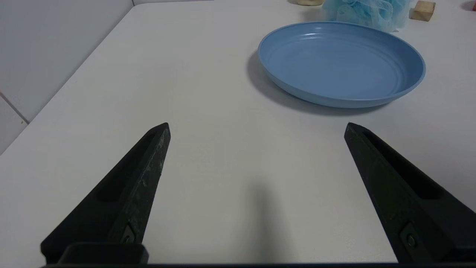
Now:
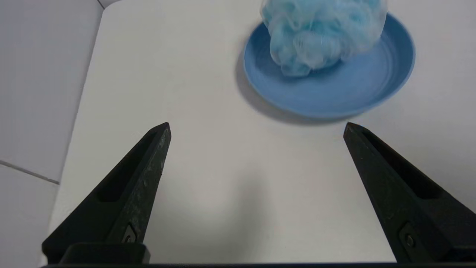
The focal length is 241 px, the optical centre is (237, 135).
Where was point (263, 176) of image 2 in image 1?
[259, 149]
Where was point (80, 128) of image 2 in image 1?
[74, 81]
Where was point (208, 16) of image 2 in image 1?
[231, 24]
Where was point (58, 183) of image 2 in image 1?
[28, 122]
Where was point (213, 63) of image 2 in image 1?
[227, 54]
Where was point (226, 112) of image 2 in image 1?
[231, 92]
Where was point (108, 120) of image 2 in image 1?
[107, 80]
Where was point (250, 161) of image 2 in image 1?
[248, 134]
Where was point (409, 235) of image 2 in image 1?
on the gripper
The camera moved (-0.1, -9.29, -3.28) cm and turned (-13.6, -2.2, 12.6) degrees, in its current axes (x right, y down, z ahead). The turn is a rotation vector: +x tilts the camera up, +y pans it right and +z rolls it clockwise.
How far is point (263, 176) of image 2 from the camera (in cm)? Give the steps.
In image 1: (259, 149)
Lens distortion: small
Corrected for the turn = (259, 149) rotated by (13.6, 2.2, -12.6) degrees = (265, 85)
Disparity in y = 85 - 176 = -91 px
Pixels from centre = 85 - 135 = -50 px
Depth = (focal length · move down - pixels from centre · move ahead) / disparity = (241 · (-9.29) - (-50) · (-3.28)) / (-91) = (-2238.89 - 164) / (-91) = -2402.89 / (-91) = 26.4 cm
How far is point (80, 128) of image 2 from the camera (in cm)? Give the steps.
In image 1: (74, 81)
Lens distortion: small
Corrected for the turn = (74, 81) rotated by (13.6, 2.2, -12.6) degrees = (63, 58)
Disparity in y = 58 - 128 = -70 px
Pixels from centre = 58 - 135 = -77 px
Depth = (focal length · move down - pixels from centre · move ahead) / disparity = (241 · (-9.29) - (-77) · (-3.28)) / (-70) = (-2238.89 - 252.56) / (-70) = -2491.45 / (-70) = 35.6 cm
